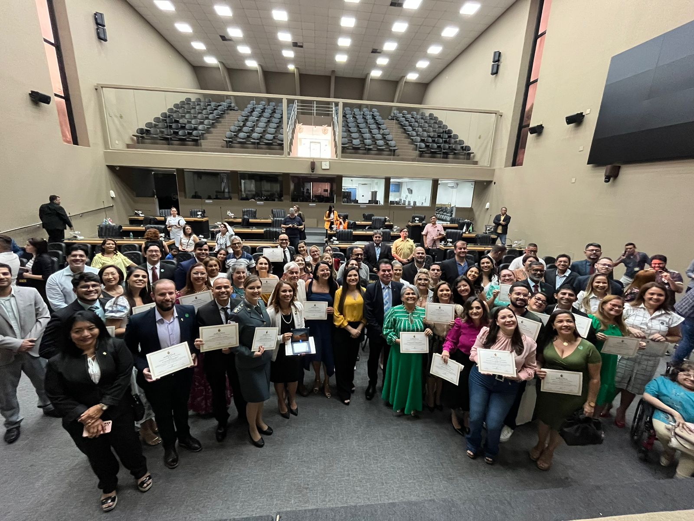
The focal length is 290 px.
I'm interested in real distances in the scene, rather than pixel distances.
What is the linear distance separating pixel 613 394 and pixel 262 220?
36.2ft

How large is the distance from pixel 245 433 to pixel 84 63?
46.2ft

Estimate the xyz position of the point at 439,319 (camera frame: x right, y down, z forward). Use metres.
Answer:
(1.02, 0.66, 3.23)

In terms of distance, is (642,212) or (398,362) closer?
(398,362)

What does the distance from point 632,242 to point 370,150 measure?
30.6 feet

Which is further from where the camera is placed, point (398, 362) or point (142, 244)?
point (142, 244)

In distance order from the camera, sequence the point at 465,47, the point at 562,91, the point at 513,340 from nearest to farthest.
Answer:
the point at 513,340 < the point at 562,91 < the point at 465,47

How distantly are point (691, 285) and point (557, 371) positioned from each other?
4.10 metres

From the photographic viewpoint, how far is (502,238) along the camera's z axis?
10680mm

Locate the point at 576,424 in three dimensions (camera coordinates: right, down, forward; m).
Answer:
(2.03, 1.45, 2.58)

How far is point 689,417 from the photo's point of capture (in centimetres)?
260

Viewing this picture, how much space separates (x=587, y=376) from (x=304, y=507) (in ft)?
9.12

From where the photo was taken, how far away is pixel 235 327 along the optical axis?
2.69 metres

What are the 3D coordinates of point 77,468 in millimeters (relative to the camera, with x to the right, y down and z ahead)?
(-2560, 1974, 2777)

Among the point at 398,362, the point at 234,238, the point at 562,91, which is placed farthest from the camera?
the point at 562,91

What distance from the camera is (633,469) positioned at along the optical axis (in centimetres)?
294

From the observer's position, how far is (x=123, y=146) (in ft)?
39.1

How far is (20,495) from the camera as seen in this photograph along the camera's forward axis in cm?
251

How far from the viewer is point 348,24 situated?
13.7 metres

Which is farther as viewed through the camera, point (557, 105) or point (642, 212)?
point (557, 105)

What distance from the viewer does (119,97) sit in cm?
1164

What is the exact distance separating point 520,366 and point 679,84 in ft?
24.9

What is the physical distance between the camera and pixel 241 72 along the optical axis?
67.6 ft
